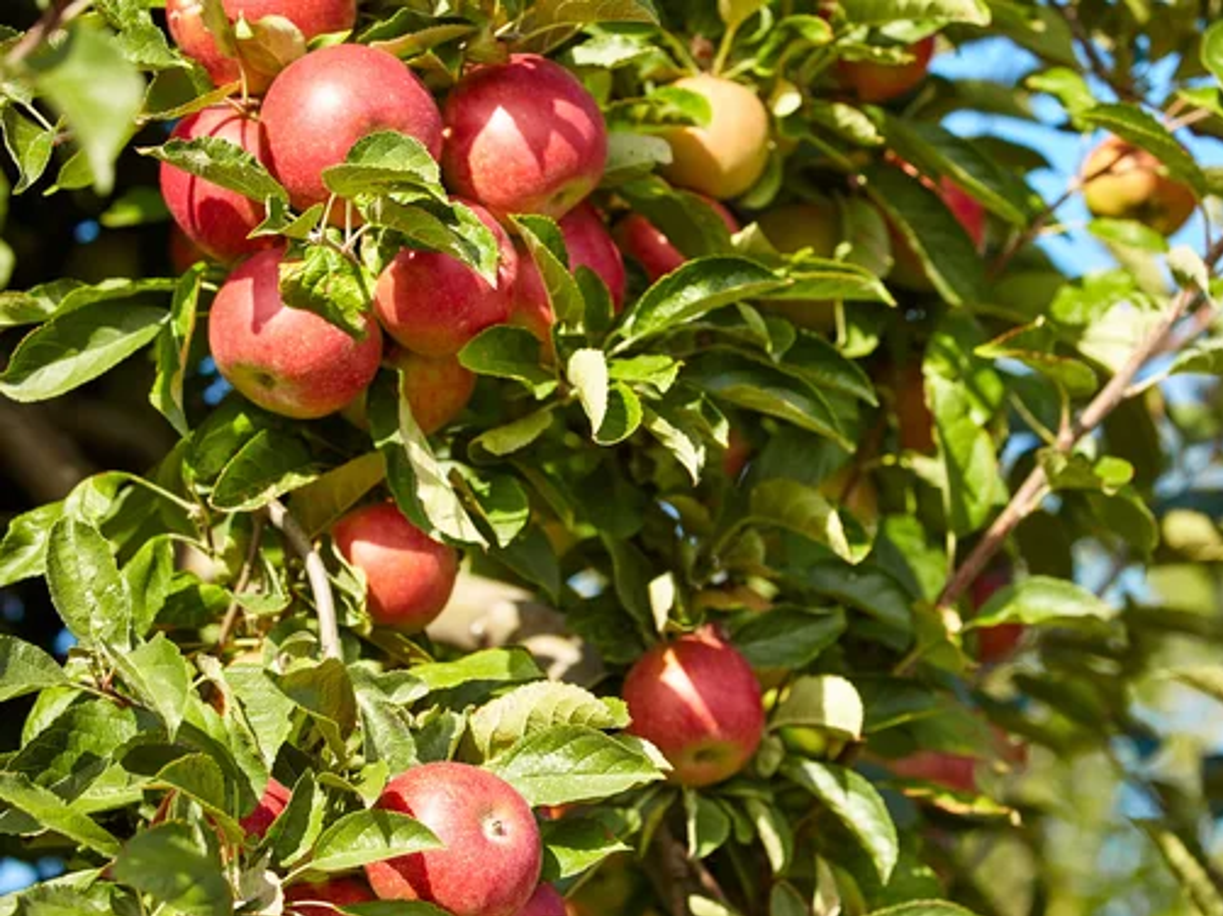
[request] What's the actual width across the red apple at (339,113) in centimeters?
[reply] 6.8
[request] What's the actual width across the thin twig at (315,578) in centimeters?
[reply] 0.8
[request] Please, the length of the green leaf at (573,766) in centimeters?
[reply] 6.8
